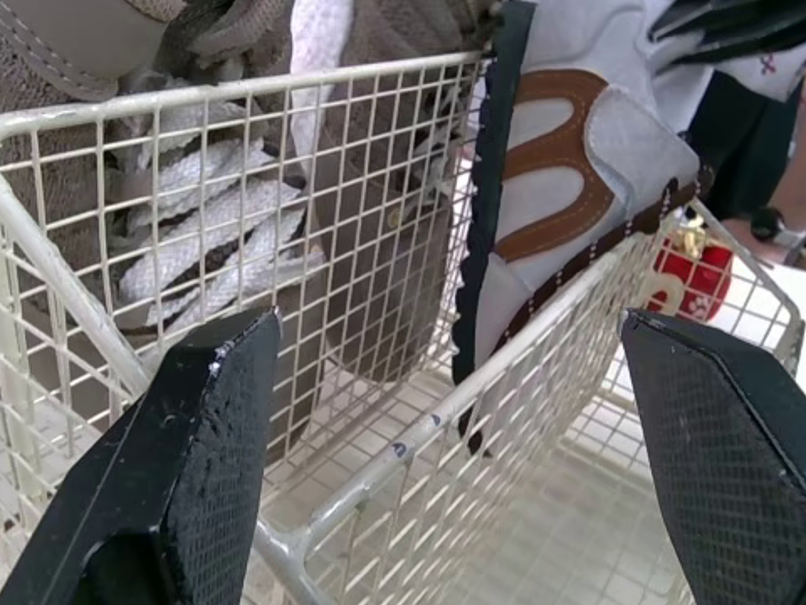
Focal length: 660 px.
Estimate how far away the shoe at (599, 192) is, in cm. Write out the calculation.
True span ≈ 6.5 cm
Opposite edges: (476, 176), (683, 204)
Apparent span = √((683 - 476)² + (204 - 176)²) = 209 px
Depth = focal length · true span / apparent span = 660 · 6.5 / 209 = 20.5 cm
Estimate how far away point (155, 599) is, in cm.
6.0
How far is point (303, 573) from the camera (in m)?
0.085
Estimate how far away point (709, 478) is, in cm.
7.4
